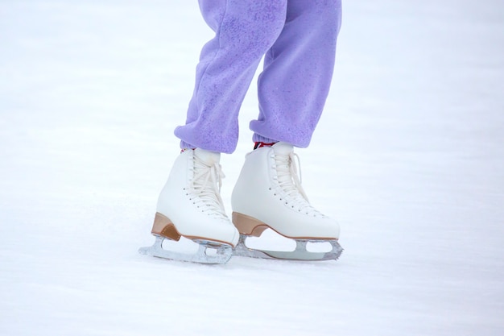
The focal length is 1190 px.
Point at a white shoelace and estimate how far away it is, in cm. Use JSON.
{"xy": [208, 188], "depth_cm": 278.0}
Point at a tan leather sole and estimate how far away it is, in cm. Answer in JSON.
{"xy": [261, 227], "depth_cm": 287.4}
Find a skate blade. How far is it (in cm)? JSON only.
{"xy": [290, 255], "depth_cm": 282.6}
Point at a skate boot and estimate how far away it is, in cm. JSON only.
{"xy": [278, 206], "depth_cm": 283.1}
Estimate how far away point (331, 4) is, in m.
2.828
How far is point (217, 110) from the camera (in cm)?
269.7
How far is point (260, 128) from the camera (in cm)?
284.9
